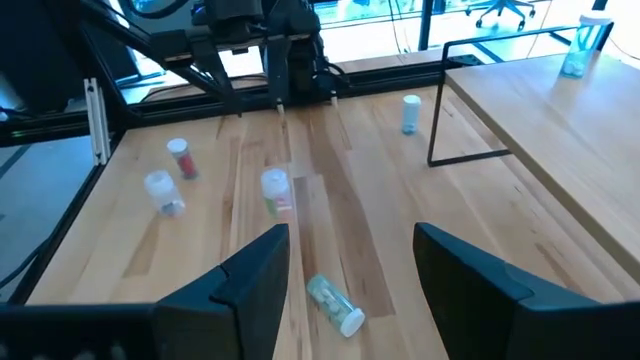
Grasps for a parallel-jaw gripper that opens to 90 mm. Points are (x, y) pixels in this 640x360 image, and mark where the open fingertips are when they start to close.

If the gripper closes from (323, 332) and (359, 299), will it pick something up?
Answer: Yes

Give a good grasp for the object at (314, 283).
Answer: [[305, 277], [365, 337]]

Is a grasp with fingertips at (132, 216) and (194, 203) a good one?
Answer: No

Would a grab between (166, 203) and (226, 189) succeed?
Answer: No

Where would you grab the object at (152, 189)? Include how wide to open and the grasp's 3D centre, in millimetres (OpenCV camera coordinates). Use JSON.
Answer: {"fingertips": [[145, 204], [184, 185]], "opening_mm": 53, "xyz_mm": [-215, 19, 430]}

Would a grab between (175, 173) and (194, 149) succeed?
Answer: Yes

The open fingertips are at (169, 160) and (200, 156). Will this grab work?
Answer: Yes

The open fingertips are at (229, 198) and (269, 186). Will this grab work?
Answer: No

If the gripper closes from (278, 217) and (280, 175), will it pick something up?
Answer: Yes

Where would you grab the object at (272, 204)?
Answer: [[256, 200], [297, 190]]

